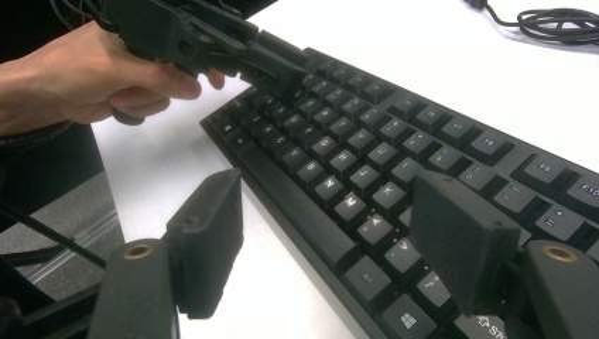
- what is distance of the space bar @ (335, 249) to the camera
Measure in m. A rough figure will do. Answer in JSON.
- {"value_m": 0.15}
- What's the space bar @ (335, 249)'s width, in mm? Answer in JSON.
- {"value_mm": 16}
